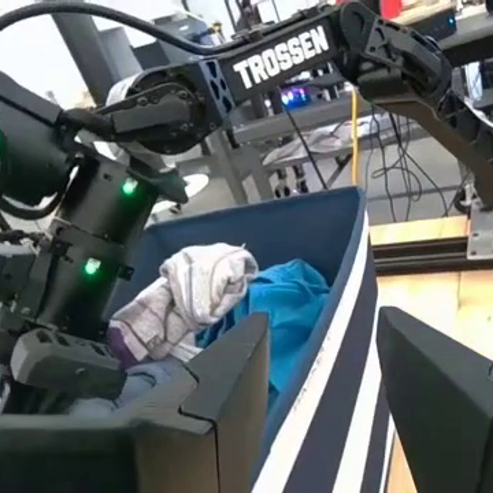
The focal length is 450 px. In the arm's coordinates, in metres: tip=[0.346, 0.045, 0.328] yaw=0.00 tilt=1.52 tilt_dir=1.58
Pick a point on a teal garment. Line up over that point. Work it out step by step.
Teal garment: at (288, 293)
Where the gripper would land: below the picture
Error right in the picture ≈ -0.045 m
Error up in the picture ≈ 0.227 m
Picture right, in the arm's axes = (cos(yaw), sin(yaw)) = (cos(0.00), sin(0.00)) = (1.000, 0.000)
Picture up, in the arm's axes = (-sin(yaw), cos(yaw)) = (0.000, 1.000)
Move = error right × picture right + error up × picture up = -0.045 × (1.000, 0.000) + 0.227 × (0.000, 1.000) = (-0.045, 0.227) m
Goal = tip + move = (0.346, 0.045) + (-0.045, 0.227) = (0.301, 0.272) m
Length of the move = √((-0.045)² + 0.227²) = 0.231 m
Lined up before the move (within 0.02 m)? 0.231 ≥ 0.02, so no
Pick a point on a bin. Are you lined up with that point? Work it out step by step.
Bin: at (308, 228)
Where the gripper would land: below the picture
Error right in the picture ≈ -0.018 m
Error up in the picture ≈ 0.304 m
Picture right, in the arm's axes = (cos(yaw), sin(yaw)) = (cos(0.00), sin(0.00)) = (1.000, 0.000)
Picture up, in the arm's axes = (-sin(yaw), cos(yaw)) = (0.000, 1.000)
Move = error right × picture right + error up × picture up = -0.018 × (1.000, 0.000) + 0.304 × (0.000, 1.000) = (-0.018, 0.304) m
Goal = tip + move = (0.346, 0.045) + (-0.018, 0.304) = (0.328, 0.349) m
Length of the move = √((-0.018)² + 0.304²) = 0.305 m
Lined up (within 0.02 m)? 0.305 ≥ 0.02, so no
